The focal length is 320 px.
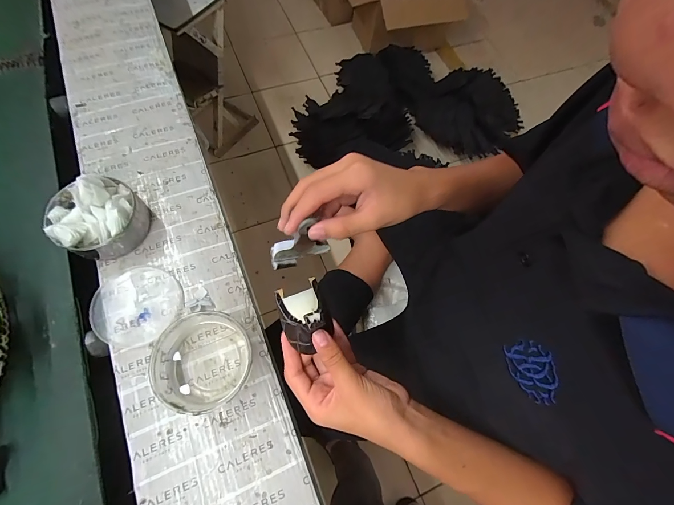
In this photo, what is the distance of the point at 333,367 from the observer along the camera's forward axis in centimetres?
29.8

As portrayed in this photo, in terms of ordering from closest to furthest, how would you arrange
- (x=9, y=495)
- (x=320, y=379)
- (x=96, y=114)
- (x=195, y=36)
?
(x=320, y=379), (x=9, y=495), (x=96, y=114), (x=195, y=36)

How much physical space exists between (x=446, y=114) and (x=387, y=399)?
68.75 inches

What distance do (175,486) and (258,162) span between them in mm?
1451

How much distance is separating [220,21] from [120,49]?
718 mm

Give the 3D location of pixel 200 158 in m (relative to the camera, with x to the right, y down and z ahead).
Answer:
(-0.245, -0.168, 0.569)

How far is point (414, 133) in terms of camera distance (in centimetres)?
163.7

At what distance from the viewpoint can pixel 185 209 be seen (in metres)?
0.529

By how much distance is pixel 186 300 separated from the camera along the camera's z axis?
1.548 ft

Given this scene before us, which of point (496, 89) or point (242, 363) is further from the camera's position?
point (496, 89)

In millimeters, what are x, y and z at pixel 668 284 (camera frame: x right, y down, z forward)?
(159, 16, 153)

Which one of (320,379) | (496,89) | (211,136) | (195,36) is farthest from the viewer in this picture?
(496,89)

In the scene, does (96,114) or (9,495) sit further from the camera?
(96,114)

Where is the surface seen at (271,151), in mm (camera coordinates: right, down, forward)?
(-343, -524, 1652)

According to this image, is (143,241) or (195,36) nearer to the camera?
(143,241)

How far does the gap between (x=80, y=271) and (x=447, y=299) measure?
0.535 metres

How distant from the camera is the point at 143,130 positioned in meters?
0.584

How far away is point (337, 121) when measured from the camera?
150.9 cm

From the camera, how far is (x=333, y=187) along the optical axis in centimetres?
28.2

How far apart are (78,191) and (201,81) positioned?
138.9 cm

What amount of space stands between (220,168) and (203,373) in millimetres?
1318

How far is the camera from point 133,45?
2.192ft

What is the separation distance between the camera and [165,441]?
1.320ft
